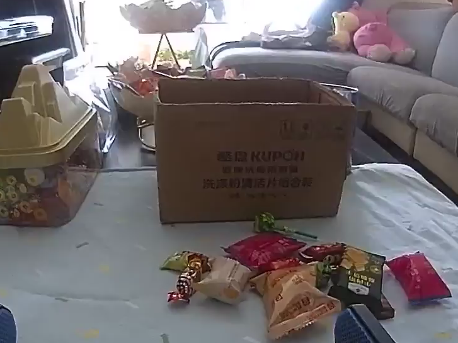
After rotating the image 360 degrees, is the red packet at (419,279) on the right or left of the yellow castle-shaped lid?
Right
Dragging the red packet at (419,279) to the right in the image: away from the centre or toward the centre?
Away from the centre
If you slide a card upward over the picture from the bottom, which of the red packet at (419,279) or the yellow castle-shaped lid disappears later?
The yellow castle-shaped lid
Which of the cardboard box at (240,148) or the beige biscuit packet at (227,279) would leave less free room in a box after being packed?
The cardboard box
If the yellow castle-shaped lid and the beige biscuit packet at (227,279) were swept leftward together in the camera's view, which of the beige biscuit packet at (227,279) or the yellow castle-shaped lid would be at the back, liable to be bumped from behind?
The beige biscuit packet
Placing ten identical items end to end, which would make the longer row: ten of the cardboard box at (240,148) or the beige biscuit packet at (227,279)?
The cardboard box
